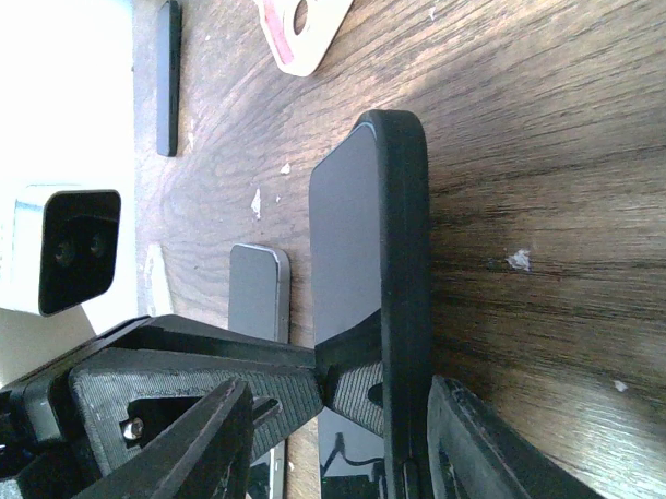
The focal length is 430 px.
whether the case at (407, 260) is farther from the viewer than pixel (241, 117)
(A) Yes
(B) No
(B)
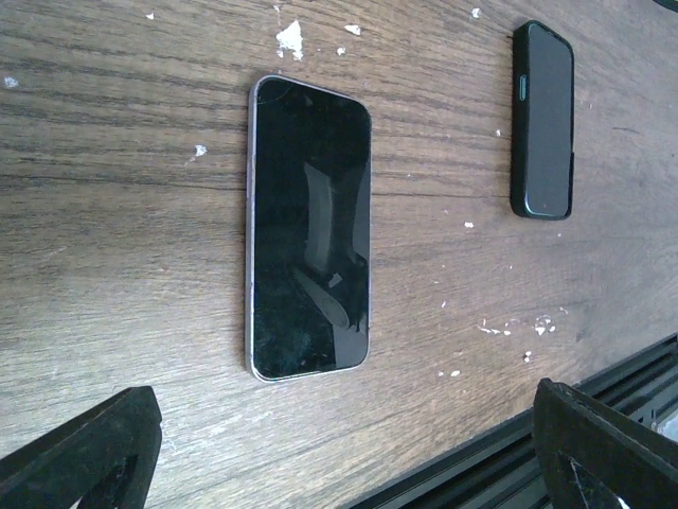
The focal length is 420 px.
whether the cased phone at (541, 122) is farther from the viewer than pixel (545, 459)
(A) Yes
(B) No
(A)
